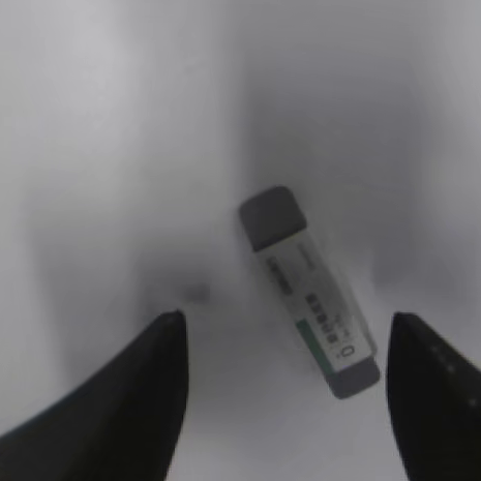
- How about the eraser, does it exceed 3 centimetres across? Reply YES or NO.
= NO
